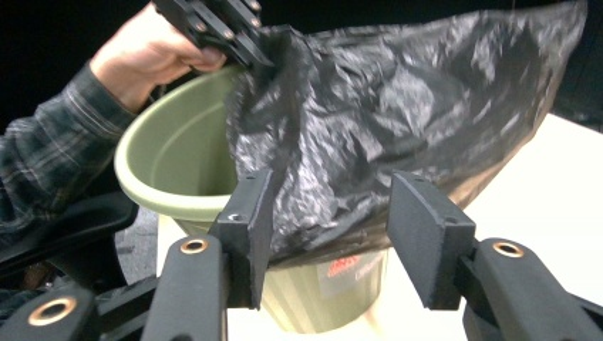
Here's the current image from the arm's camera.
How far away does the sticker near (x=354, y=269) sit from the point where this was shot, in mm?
From the lens, the sticker near (x=354, y=269) is about 233 millimeters away.
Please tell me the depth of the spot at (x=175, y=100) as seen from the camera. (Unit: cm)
The camera sees the spot at (x=175, y=100) at a depth of 27.4 centimeters.
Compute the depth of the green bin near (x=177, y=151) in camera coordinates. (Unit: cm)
Along the camera's viewing axis, the green bin near (x=177, y=151) is 27.8 centimeters out.
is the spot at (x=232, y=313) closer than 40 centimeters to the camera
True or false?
true
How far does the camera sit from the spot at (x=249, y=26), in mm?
The camera sees the spot at (x=249, y=26) at a depth of 271 millimeters.
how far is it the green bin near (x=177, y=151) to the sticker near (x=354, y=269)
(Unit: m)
The Euclidean distance from the green bin near (x=177, y=151) to the sticker near (x=354, y=269) measures 0.183 meters.
